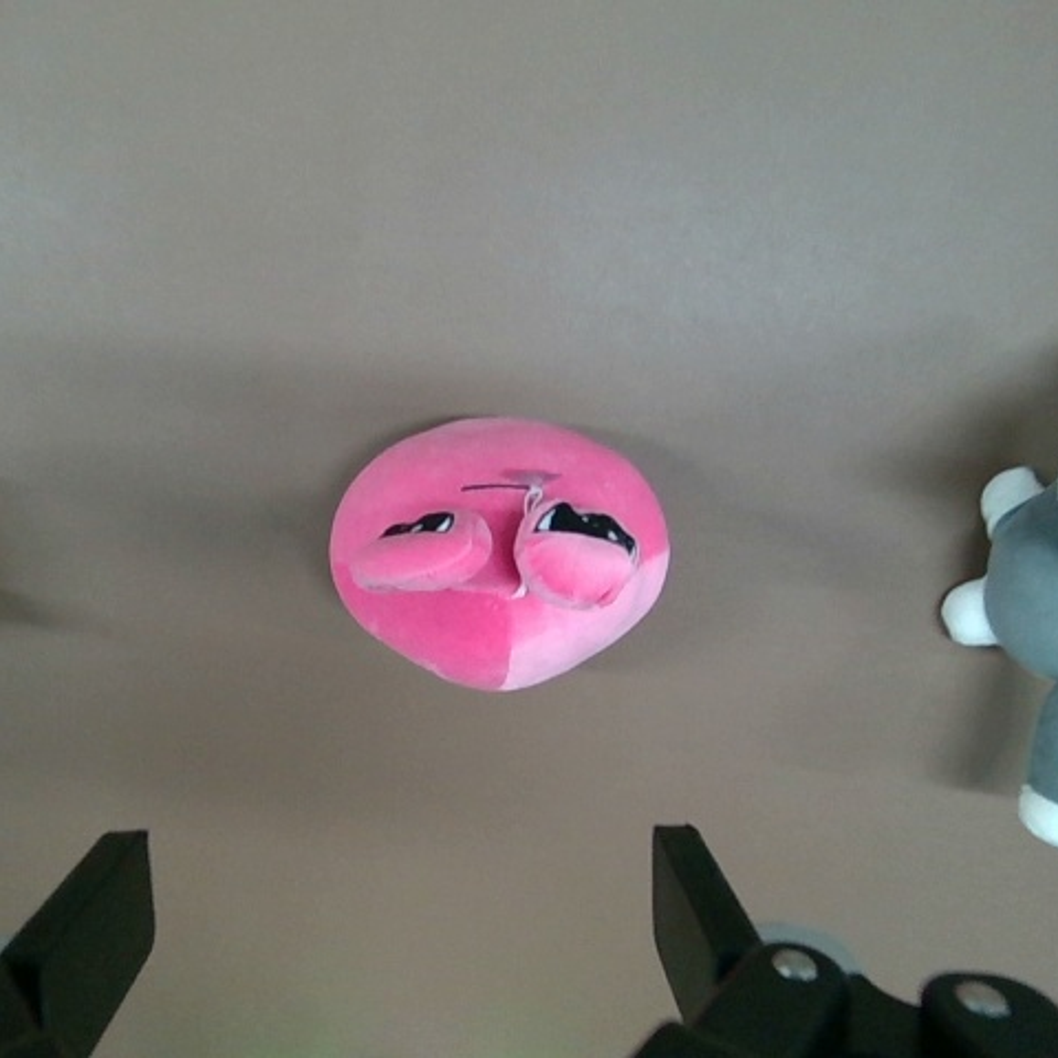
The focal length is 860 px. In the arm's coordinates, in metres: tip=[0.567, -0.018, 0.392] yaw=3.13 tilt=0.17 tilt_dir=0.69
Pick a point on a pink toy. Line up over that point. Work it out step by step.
Pink toy: pixel (501, 545)
Going straight down, the gripper lands at: (494, 553)
Error right in the image ≈ 0.001 m
Error up in the image ≈ -0.001 m
Image right, in the arm's axes = (cos(yaw), sin(yaw)) = (cos(3.13), sin(3.13)) = (-1.000, 0.012)
Image up, in the arm's axes = (-sin(yaw), cos(yaw)) = (-0.012, -1.000)
Move = error right × image right + error up × image up = 0.001 × (-1.000, 0.012) + (-0.001) × (-0.012, -1.000) = (-0.001, 0.001) m
New position = tip + move = (0.567, -0.018) + (-0.001, 0.001) = (0.566, -0.017) m
Distance to move = √((-0.001)² + 0.001²) = 0.001 m
Already lined up (within 0.02 m)? 0.001 < 0.02, so yes
